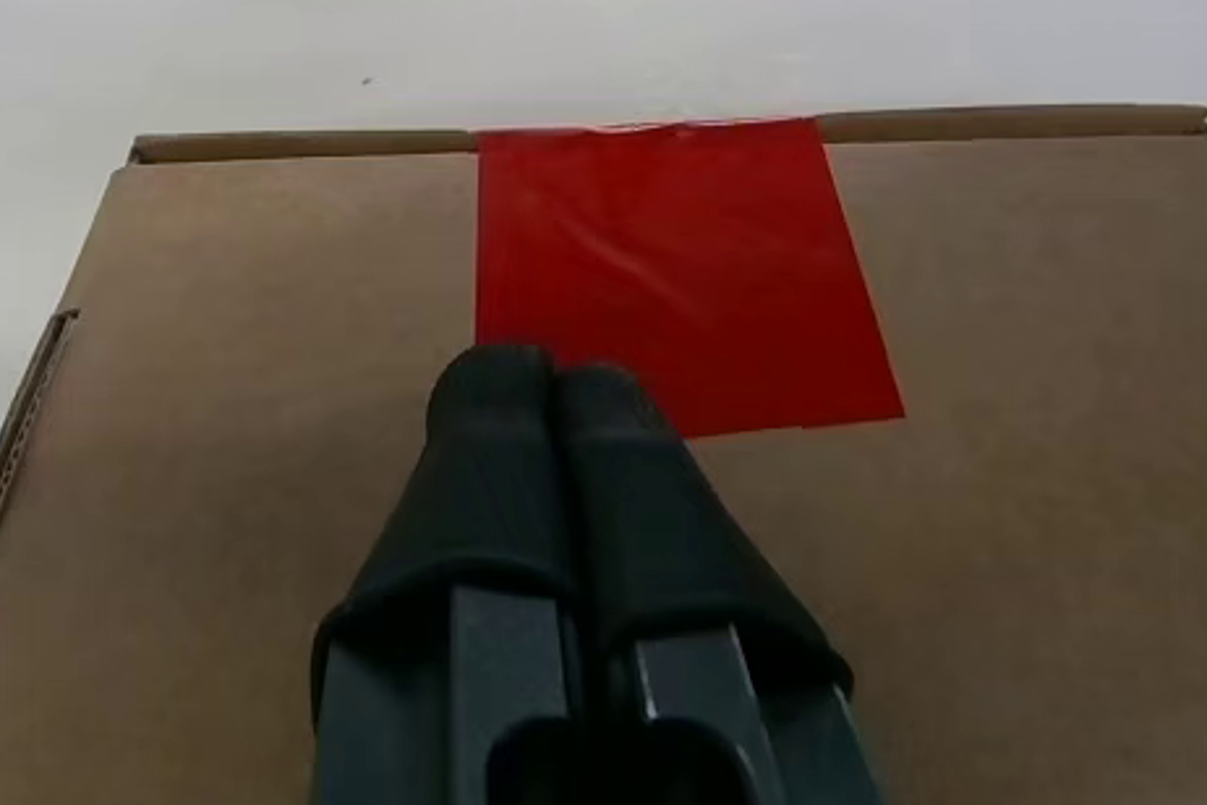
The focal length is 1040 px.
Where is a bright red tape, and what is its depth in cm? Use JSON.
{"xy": [685, 254], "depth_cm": 12.3}
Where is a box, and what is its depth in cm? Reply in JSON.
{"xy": [1046, 560], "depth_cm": 9.4}
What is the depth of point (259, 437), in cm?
11.2
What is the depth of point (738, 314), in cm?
11.6
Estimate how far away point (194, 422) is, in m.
0.114
